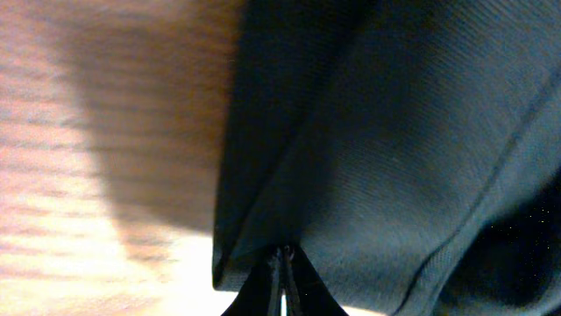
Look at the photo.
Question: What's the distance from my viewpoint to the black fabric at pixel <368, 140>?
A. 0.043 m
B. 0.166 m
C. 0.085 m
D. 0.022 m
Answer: C. 0.085 m

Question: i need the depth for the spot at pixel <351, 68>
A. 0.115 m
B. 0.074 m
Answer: B. 0.074 m

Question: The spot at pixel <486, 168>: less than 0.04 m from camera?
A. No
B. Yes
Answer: A. No

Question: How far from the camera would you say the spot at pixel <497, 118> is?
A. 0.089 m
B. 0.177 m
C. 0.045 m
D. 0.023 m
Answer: A. 0.089 m

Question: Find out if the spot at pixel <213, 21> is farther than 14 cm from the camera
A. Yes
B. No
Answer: B. No

